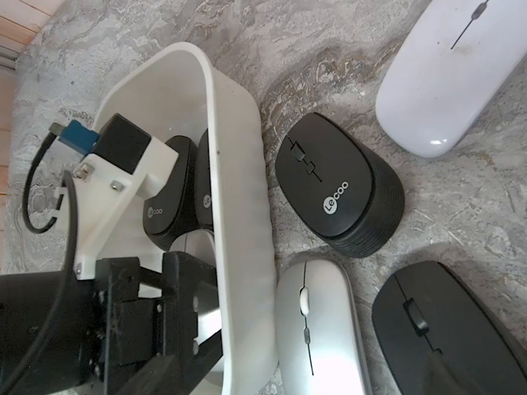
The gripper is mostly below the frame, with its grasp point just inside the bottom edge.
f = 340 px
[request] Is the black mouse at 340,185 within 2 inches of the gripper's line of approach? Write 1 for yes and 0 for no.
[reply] 1
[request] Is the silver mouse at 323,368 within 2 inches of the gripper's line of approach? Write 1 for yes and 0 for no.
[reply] 0
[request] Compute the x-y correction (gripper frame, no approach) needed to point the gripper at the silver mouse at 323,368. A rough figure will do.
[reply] 1 centimetre right, 9 centimetres down
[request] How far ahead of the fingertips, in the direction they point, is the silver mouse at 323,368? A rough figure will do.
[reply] Approximately 7 centimetres
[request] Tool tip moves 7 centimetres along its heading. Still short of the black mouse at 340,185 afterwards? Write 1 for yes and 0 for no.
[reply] 1
